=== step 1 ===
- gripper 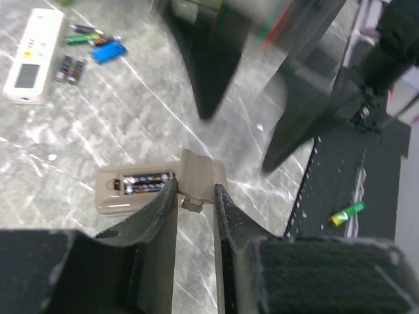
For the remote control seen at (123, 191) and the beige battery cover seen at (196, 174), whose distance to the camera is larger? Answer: the remote control
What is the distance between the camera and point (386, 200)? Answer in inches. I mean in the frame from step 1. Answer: 12.2 inches
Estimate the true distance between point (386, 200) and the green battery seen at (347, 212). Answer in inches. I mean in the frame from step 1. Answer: 2.7 inches
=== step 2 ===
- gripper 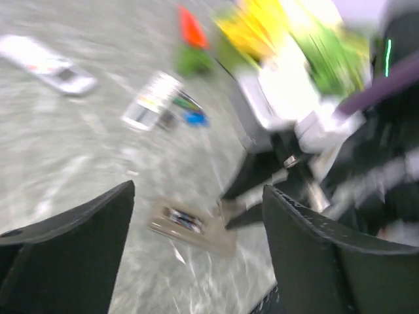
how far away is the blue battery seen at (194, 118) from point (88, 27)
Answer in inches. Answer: 11.8 inches
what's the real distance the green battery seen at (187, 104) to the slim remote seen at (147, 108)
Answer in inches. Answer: 3.4 inches
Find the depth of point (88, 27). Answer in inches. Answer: 20.7 inches
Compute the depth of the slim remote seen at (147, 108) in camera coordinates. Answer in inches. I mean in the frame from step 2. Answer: 17.4 inches
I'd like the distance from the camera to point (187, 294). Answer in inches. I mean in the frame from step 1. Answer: 9.1 inches
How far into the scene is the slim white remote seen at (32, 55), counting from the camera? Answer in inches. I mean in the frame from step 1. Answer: 11.9 inches
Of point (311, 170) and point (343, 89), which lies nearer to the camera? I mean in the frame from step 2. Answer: point (311, 170)
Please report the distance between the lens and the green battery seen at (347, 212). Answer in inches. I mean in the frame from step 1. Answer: 11.1 inches
